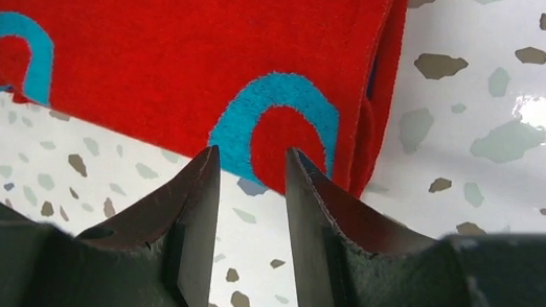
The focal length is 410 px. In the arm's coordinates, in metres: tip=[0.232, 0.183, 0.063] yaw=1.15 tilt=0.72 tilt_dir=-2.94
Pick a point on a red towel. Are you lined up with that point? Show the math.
Red towel: at (185, 22)
Going straight down, the gripper lands at: (290, 126)
Gap right in the picture ≈ -0.054 m
Gap up in the picture ≈ 0.042 m
Picture right, in the arm's axes = (cos(yaw), sin(yaw)) = (cos(1.15), sin(1.15)) = (0.408, 0.913)
Picture up, in the arm's axes = (-sin(yaw), cos(yaw)) = (-0.913, 0.408)
Move = gap right · picture right + gap up · picture up = -0.054 · (0.408, 0.913) + 0.042 · (-0.913, 0.408) = (-0.060, -0.032) m
New position = tip + move = (0.232, 0.183) + (-0.060, -0.032) = (0.172, 0.151) m
Distance to move = √((-0.060)² + (-0.032)²) = 0.068 m
Lined up (within 0.02 m)? 0.068 ≥ 0.02, so no
